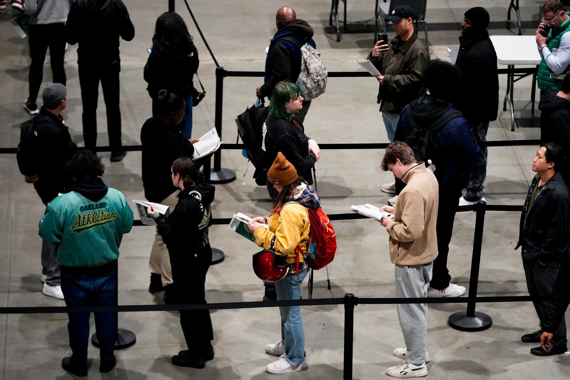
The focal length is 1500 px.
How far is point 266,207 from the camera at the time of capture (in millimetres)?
15250

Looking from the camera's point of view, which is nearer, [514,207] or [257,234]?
[257,234]

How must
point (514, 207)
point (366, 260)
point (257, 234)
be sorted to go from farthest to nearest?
point (366, 260)
point (514, 207)
point (257, 234)

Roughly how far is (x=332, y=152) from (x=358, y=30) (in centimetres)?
762

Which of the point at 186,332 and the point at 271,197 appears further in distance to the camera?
the point at 271,197

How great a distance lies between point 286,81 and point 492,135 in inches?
290

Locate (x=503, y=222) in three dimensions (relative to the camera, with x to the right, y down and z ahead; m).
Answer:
(2.18, 0.33, 14.97)

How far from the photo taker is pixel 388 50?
14.5 m

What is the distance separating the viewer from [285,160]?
9.31 metres

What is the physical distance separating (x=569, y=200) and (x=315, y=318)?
8.03ft

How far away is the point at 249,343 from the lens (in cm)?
1130

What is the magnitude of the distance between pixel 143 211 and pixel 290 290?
43.9 inches

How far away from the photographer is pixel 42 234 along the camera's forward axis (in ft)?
31.9

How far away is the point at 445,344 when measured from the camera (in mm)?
11281

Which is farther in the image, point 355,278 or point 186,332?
point 355,278

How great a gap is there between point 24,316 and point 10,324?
28 cm

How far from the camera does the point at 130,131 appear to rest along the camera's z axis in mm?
18609

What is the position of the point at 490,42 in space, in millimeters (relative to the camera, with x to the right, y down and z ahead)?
(1895, -1362, 13828)

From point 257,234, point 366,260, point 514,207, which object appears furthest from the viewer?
point 366,260

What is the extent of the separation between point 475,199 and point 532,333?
3970 millimetres

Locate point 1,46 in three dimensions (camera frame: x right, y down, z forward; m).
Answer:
(-4.34, -2.20, 23.02)

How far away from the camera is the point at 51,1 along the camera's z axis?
55.1 ft

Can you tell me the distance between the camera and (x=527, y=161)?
17.5 meters
